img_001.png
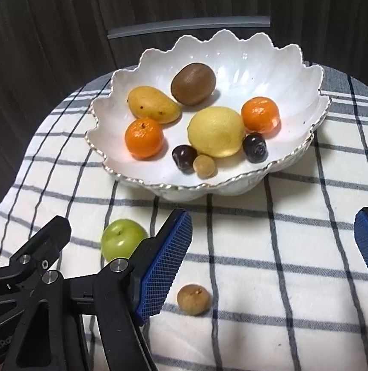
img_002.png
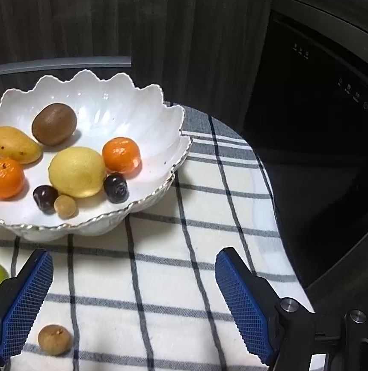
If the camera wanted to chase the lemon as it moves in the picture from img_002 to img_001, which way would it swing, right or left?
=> right
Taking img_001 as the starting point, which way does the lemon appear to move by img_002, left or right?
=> left
